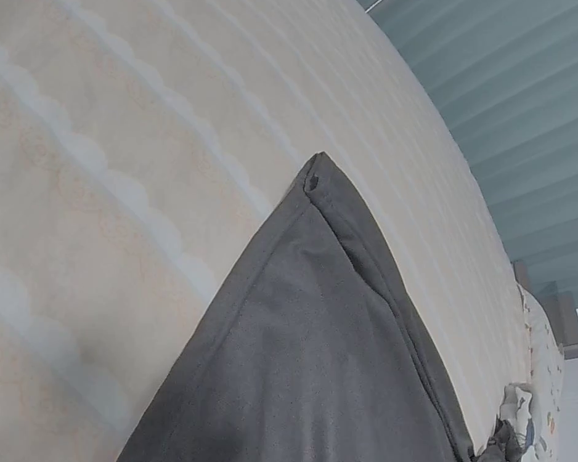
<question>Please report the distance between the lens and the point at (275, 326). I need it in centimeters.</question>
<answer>17.8 centimeters.</answer>
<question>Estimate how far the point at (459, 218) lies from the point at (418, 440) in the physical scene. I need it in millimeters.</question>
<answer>516 millimeters.</answer>
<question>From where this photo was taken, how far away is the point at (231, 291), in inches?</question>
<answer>6.5 inches.</answer>
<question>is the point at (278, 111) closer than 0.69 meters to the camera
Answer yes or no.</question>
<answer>Yes.</answer>
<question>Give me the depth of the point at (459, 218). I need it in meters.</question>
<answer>0.674 meters.</answer>
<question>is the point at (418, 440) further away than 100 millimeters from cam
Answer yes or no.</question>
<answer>Yes.</answer>
